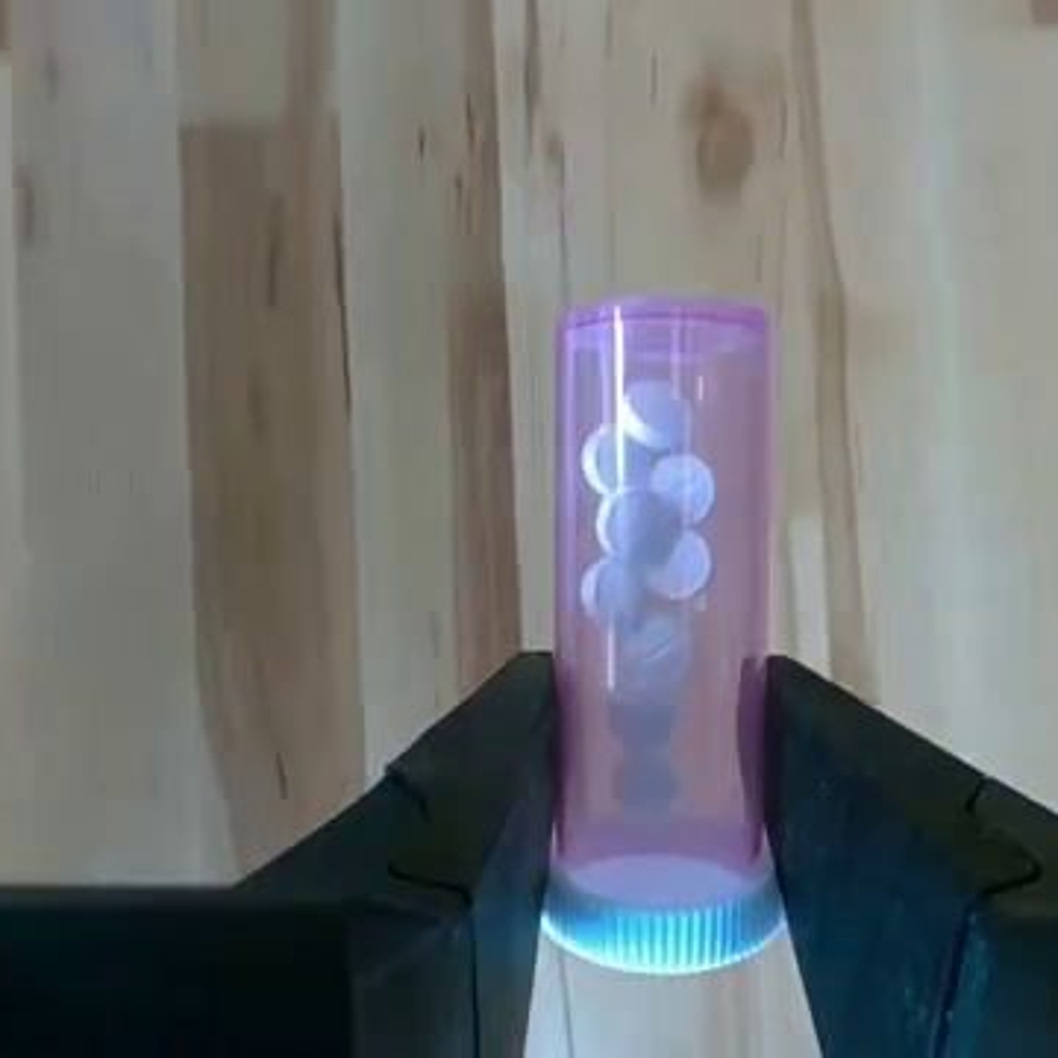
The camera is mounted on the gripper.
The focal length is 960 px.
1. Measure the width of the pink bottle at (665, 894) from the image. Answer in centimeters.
2.2 cm
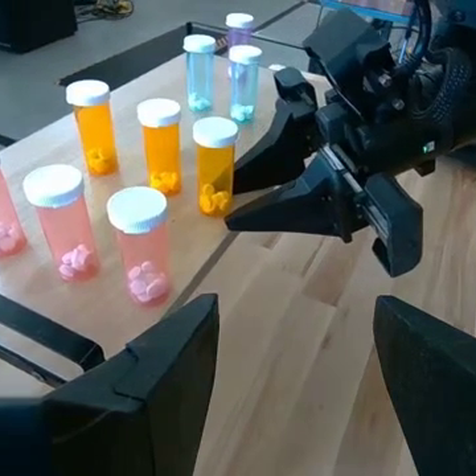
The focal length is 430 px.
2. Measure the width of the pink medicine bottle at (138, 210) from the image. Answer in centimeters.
2.3 cm
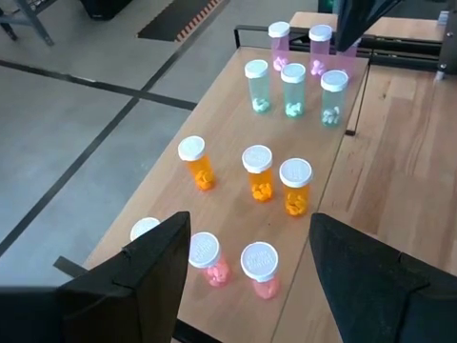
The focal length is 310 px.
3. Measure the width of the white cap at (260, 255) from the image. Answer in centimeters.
2.6 cm
